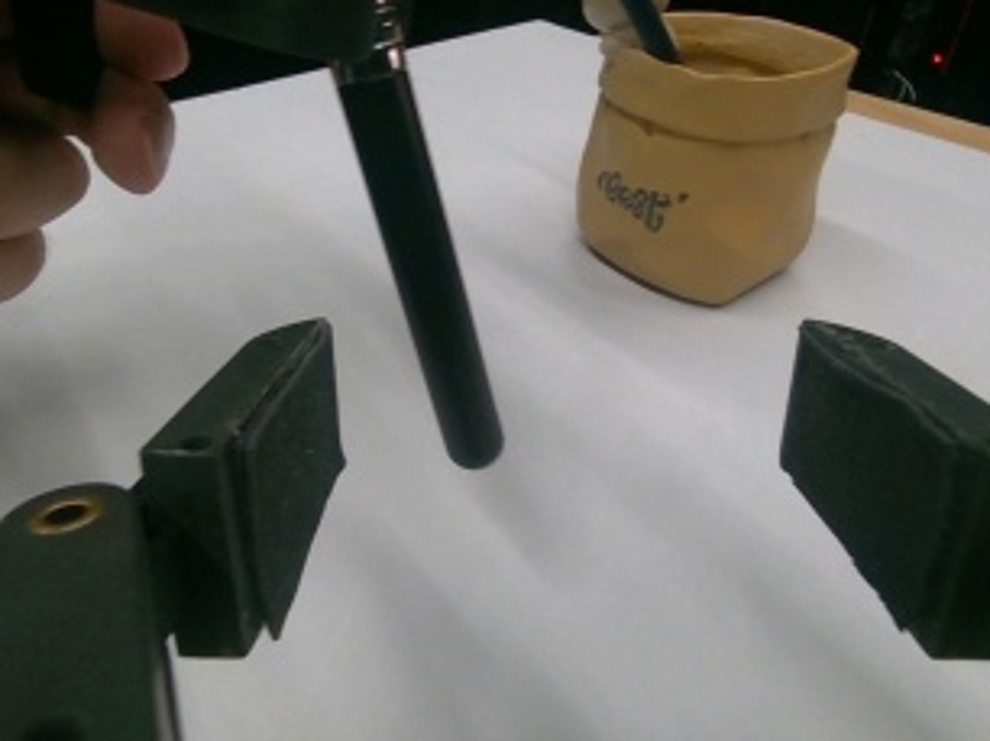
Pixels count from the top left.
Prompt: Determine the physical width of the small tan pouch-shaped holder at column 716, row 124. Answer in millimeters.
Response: I'd say 76 millimeters.

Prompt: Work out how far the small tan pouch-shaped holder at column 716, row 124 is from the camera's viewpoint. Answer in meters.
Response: It's 0.202 meters away.

